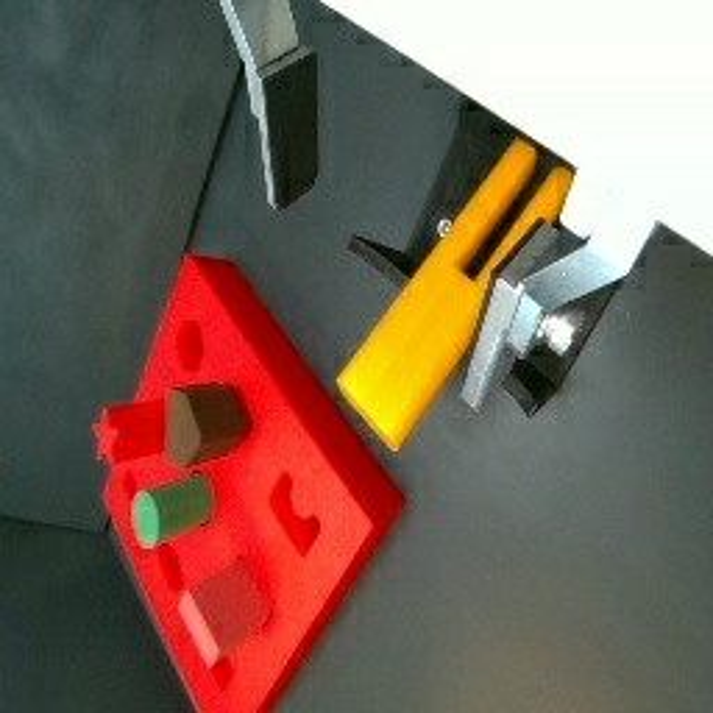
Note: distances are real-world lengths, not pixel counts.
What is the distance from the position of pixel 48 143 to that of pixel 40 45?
0.06 m

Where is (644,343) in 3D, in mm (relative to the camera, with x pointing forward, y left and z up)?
(236, -162, 6)

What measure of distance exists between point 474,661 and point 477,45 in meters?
0.30

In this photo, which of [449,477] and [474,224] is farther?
[449,477]

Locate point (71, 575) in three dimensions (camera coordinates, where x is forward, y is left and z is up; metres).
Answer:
(0.494, 0.317, -0.185)

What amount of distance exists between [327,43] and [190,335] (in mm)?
213

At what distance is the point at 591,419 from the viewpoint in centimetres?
25.1

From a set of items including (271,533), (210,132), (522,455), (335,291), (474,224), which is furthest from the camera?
(210,132)

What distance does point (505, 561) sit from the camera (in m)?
0.28

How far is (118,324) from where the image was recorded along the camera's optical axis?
44.6cm

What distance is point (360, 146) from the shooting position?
328 millimetres

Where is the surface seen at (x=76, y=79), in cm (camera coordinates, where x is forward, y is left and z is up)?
(36.4, 22.9, 17.7)

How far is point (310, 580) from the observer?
303 mm

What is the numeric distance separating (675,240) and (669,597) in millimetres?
144

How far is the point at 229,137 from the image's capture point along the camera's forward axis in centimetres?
40.2

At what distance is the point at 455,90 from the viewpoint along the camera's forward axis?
28.8cm

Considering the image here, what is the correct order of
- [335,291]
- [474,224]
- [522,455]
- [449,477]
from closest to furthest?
[474,224] → [522,455] → [449,477] → [335,291]

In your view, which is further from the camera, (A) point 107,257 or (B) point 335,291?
(A) point 107,257

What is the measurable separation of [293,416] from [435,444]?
0.10 metres

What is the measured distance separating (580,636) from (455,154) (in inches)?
9.28

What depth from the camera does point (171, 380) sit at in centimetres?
38.0

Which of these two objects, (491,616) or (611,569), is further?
(491,616)

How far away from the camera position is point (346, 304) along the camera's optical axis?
0.34 m
